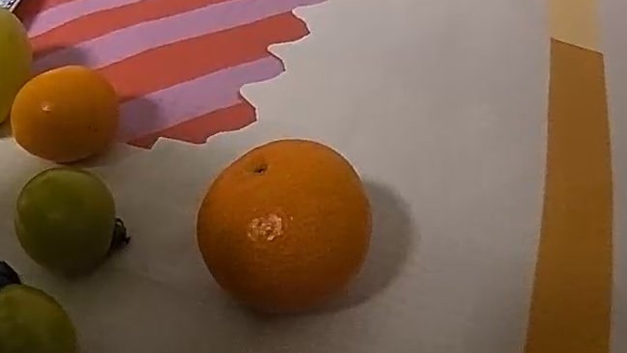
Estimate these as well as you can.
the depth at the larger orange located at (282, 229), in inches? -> about 5.0 inches
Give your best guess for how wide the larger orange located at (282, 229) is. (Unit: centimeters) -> about 4.1 centimeters
